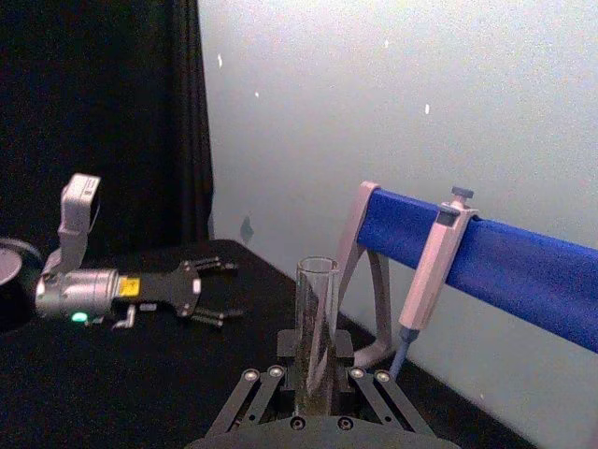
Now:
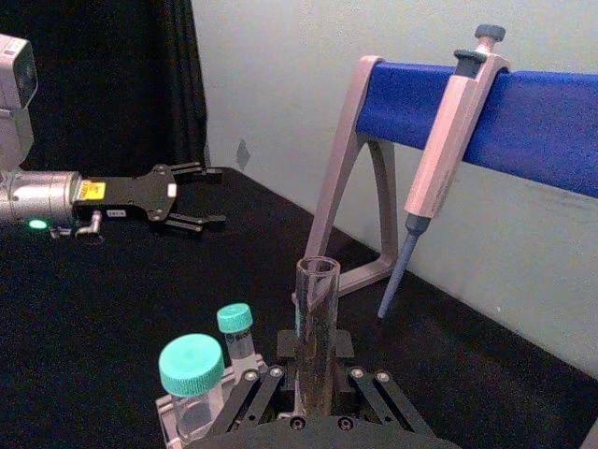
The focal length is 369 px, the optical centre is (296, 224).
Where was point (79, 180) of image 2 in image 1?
[117, 276]
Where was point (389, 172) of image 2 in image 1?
[383, 272]
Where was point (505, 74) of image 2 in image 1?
[476, 221]
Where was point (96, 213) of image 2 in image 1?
[131, 308]
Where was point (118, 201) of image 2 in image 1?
[150, 297]
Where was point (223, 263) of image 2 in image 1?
[233, 344]
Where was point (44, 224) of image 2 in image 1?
[84, 318]
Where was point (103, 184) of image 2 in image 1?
[137, 281]
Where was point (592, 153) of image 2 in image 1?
[540, 294]
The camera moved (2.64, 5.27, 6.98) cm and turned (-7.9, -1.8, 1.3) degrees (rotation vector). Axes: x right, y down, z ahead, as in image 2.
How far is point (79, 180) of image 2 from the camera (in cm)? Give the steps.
In image 1: (117, 276)
Lens distortion: small
Without the rotation = (117, 276) rotated by (7.9, 1.8, -1.3) degrees = (134, 228)
Shift in x = 134 - 79 = 55 px
Pixels from centre = 134 - 296 = -162 px
Depth = (focal length * move right - pixels from centre * move ahead) / shift = (369 * 2.64 - (-162) * 6.98) / 55 = (974.16 - (-1130.76)) / 55 = 2104.92 / 55 = 38.3 cm
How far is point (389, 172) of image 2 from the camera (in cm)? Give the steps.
In image 1: (383, 272)
Lens distortion: small
Without the rotation = (383, 272) rotated by (7.9, 1.8, -1.3) degrees = (395, 219)
Shift in y = 219 - 172 = 47 px
Pixels from centre = 219 - 224 = -5 px
Depth = (focal length * move down - pixels from centre * move ahead) / shift = (369 * 5.27 - (-5) * 6.98) / 47 = (1944.63 - (-34.9)) / 47 = 1979.53 / 47 = 42.1 cm
